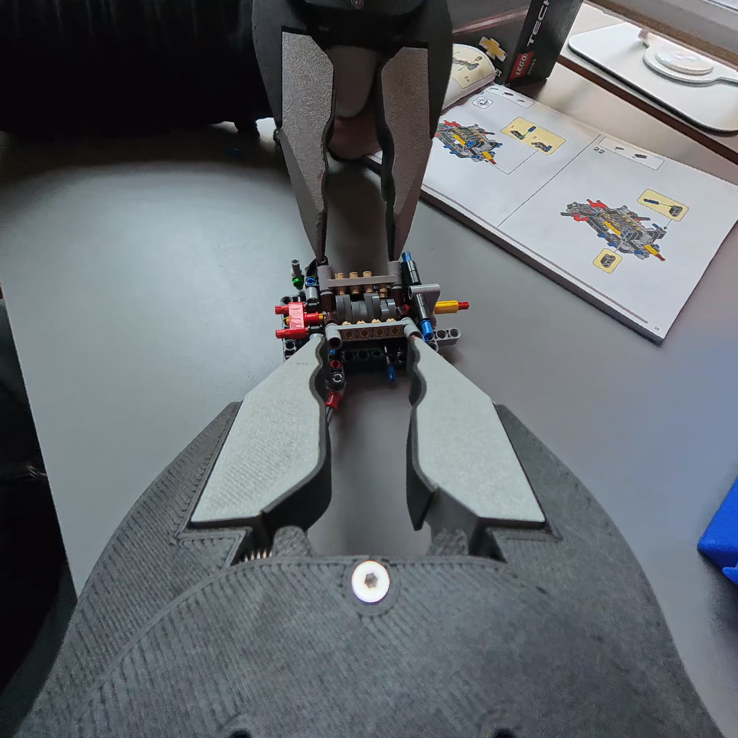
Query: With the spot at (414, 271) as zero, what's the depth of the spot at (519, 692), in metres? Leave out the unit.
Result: -0.132
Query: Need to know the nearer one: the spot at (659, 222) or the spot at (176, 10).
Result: spot at (176, 10)
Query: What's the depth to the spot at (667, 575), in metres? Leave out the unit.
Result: 0.147
